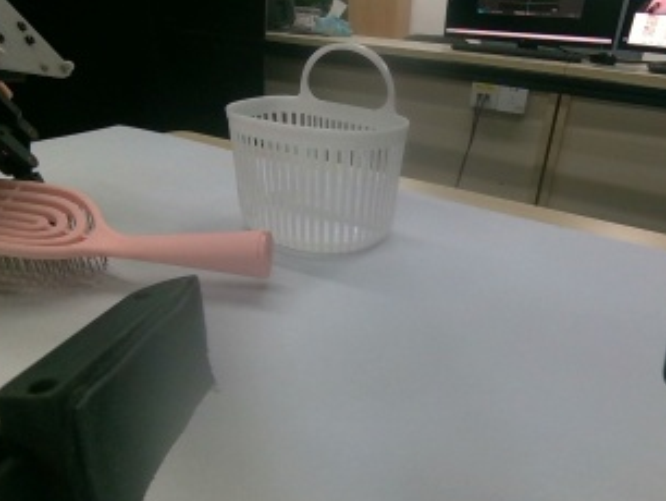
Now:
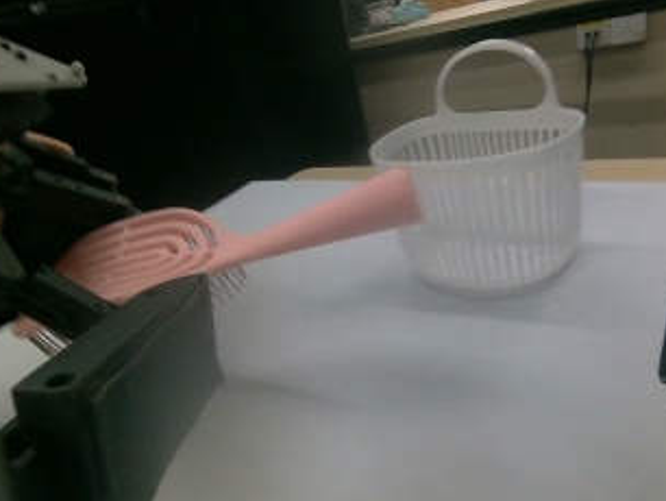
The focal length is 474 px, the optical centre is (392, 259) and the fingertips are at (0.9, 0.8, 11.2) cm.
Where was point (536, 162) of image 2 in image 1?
[356, 144]
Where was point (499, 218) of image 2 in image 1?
[321, 187]
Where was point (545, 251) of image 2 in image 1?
[354, 227]
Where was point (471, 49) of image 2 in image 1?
[336, 46]
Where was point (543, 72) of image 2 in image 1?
[388, 82]
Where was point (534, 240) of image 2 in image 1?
[347, 216]
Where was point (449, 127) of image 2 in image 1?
[307, 109]
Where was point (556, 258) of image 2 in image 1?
[363, 236]
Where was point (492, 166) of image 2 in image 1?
[319, 137]
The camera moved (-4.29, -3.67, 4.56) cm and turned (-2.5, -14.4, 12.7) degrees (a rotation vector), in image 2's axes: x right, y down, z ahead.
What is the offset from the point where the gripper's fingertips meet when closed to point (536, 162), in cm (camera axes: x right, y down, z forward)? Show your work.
In image 1: (356, 144)
Lens distortion: small
Corrected for the turn = (356, 144) rotated by (2.5, 14.4, -12.7) degrees = (448, 119)
Parallax in x = 448 - 536 = -88 px
Pixels from centre = 448 - 392 = 56 px
Depth = (focal length * move right - pixels from centre * move ahead) / parallax = (474 * (-4.29) - 56 * 4.56) / (-88) = (-2033.46 - 255.36) / (-88) = -2288.82 / (-88) = 26.0 cm
Right of the camera = (x - centre x) * depth / focal length = (536 - 392) * 26.0 / 474 = 7.9 cm
Down from the camera = (y - centre y) * depth / focal length = (162 - 259) * 26.0 / 474 = -5.3 cm
From the fingertips = (right, down, depth) - fingertips = (7.9, -5.3, 26.0) - (0.9, 0.8, 11.2) = (7.0, -6.1, 14.8) cm
Would closing now pinch that exact spot? no
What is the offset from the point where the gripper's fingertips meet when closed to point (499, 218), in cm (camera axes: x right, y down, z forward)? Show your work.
In image 1: (321, 187)
Lens distortion: small
Corrected for the turn = (321, 187) rotated by (2.5, 14.4, -12.7) degrees = (423, 171)
Parallax in x = 423 - 499 = -76 px
Pixels from centre = 423 - 392 = 31 px
Depth = (focal length * move right - pixels from centre * move ahead) / parallax = (474 * (-4.29) - 31 * 4.56) / (-76) = (-2033.46 - 141.36) / (-76) = -2174.82 / (-76) = 28.6 cm
Right of the camera = (x - centre x) * depth / focal length = (499 - 392) * 28.6 / 474 = 6.5 cm
Down from the camera = (y - centre y) * depth / focal length = (218 - 259) * 28.6 / 474 = -2.5 cm
From the fingertips = (right, down, depth) - fingertips = (6.5, -2.5, 28.6) - (0.9, 0.8, 11.2) = (5.6, -3.3, 17.4) cm
Would closing now pinch that exact spot? no
